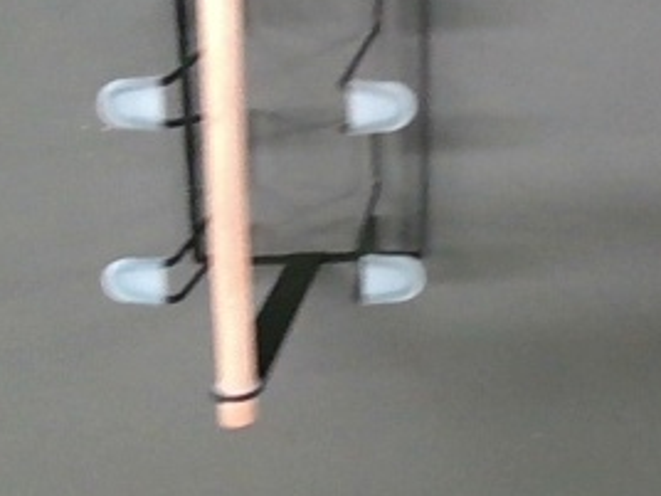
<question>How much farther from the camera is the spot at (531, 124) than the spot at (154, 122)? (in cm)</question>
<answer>approximately 13.0 cm</answer>
